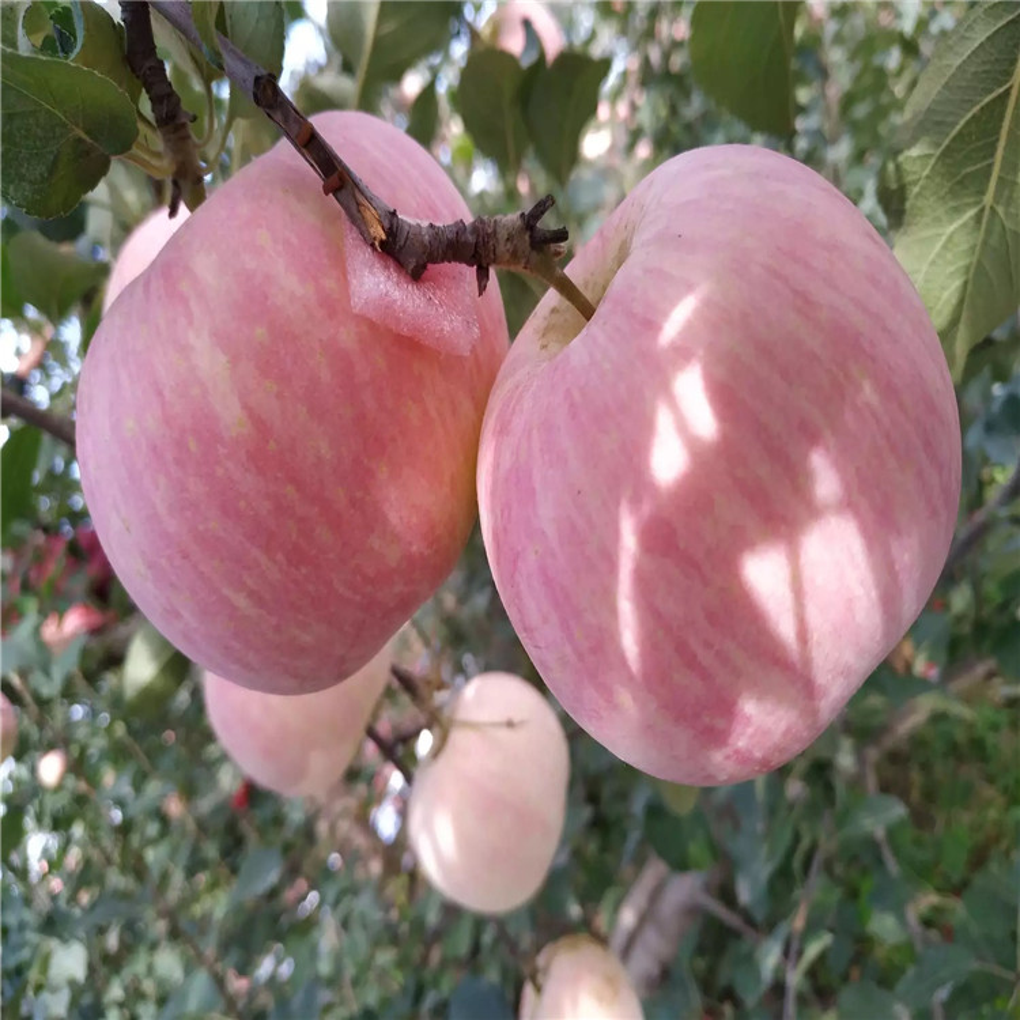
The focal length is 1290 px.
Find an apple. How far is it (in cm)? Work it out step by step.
Pixel: (718, 467)
Endpoints: (680, 782), (767, 151)
Size in pixels = √((767 - 680)² + (782 - 151)²) = 637 px
Physical size ≈ 8.3 cm
Depth = focal length · physical size / size in pixels = 1290 · 8.3 / 637 = 16.8 cm
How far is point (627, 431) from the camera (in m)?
0.165
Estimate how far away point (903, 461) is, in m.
0.168
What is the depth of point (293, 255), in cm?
18.0
